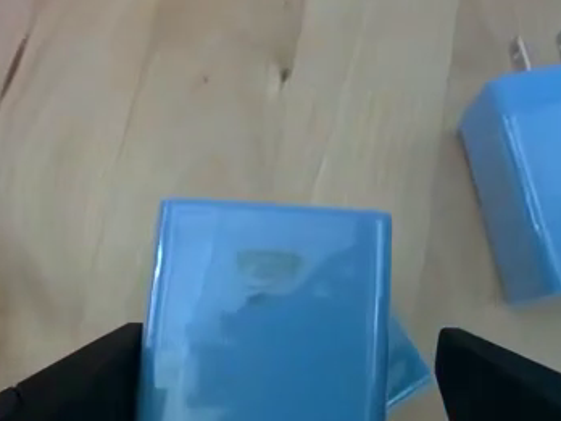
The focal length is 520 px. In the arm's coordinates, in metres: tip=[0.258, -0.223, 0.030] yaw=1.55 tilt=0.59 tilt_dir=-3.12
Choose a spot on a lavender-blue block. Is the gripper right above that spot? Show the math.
Lavender-blue block: at (261, 363)
Where the gripper would land: (289, 347)
Error right in the picture ~ -0.006 m
Error up in the picture ~ -0.003 m
Picture right, in the arm's axes = (cos(yaw), sin(yaw)) = (cos(1.55), sin(1.55)) = (0.021, 1.000)
Picture up, in the arm's axes = (-sin(yaw), cos(yaw)) = (-1.000, 0.021)
Move = error right * picture right + error up * picture up = -0.006 * (0.021, 1.000) + (-0.003) * (-1.000, 0.021) = (0.003, -0.006) m
Target = tip + move = (0.258, -0.223) + (0.003, -0.006) = (0.261, -0.229) m
Length of the move = sqrt(0.003**2 + (-0.006)**2) = 0.007 m
Lined up (within 0.02 m)? 0.007 < 0.02, so yes
